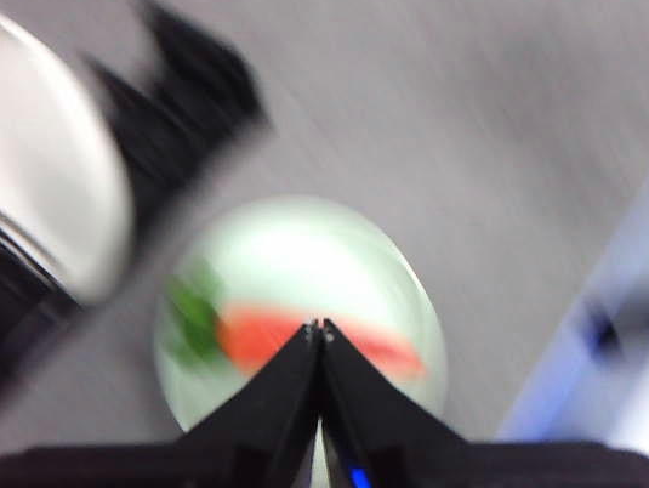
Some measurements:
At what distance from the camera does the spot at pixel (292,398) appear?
Looks like 9 cm.
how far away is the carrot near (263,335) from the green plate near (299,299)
Just about 6 cm.
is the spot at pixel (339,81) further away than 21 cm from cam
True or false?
true
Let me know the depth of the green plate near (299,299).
The camera is 43 cm from the green plate near (299,299).
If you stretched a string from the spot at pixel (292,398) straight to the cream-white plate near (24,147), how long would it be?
Around 42 cm.
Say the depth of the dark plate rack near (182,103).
Its depth is about 50 cm.
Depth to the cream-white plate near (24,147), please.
It's about 43 cm away.
